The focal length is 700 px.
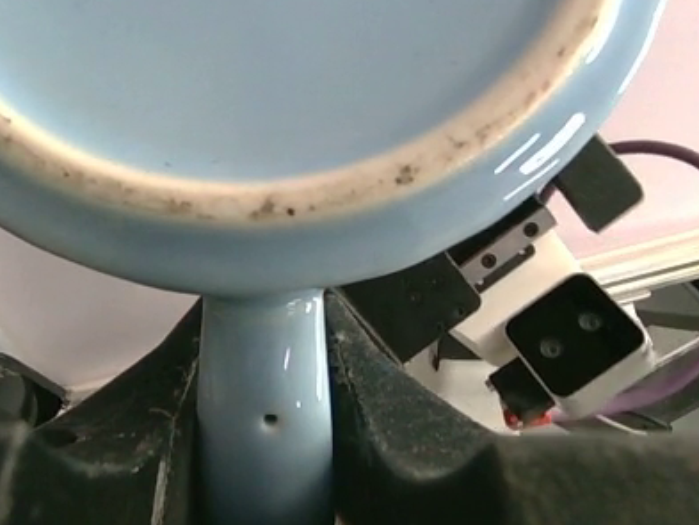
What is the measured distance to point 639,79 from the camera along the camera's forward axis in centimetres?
64.7

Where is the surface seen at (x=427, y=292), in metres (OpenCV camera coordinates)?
(0.030, 0.011, 0.277)

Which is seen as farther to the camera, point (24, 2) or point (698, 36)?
point (698, 36)

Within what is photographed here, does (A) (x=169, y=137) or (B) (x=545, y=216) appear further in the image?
(B) (x=545, y=216)

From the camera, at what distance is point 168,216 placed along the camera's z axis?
0.070 m

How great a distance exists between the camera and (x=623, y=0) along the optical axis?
77 mm

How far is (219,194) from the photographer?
7.0 cm

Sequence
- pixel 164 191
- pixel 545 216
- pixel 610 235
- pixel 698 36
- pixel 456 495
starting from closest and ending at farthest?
1. pixel 456 495
2. pixel 164 191
3. pixel 545 216
4. pixel 698 36
5. pixel 610 235

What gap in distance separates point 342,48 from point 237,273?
0.088 feet

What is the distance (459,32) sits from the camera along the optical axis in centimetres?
7.6

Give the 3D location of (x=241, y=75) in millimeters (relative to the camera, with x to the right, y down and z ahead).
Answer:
(-12, -20, 74)

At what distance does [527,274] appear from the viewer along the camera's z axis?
0.297m

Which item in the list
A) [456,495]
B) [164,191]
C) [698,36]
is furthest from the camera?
[698,36]

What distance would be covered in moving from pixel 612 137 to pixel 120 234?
686 mm

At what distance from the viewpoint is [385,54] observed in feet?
0.246

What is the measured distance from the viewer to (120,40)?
75 millimetres

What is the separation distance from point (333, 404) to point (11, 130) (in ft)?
0.167

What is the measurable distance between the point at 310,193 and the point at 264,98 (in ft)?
0.040

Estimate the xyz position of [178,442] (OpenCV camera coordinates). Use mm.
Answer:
(-18, 19, 73)

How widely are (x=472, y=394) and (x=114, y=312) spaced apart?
0.458 metres

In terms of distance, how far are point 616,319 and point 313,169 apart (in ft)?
0.791

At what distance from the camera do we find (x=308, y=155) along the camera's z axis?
0.236ft

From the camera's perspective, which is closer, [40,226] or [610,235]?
[40,226]
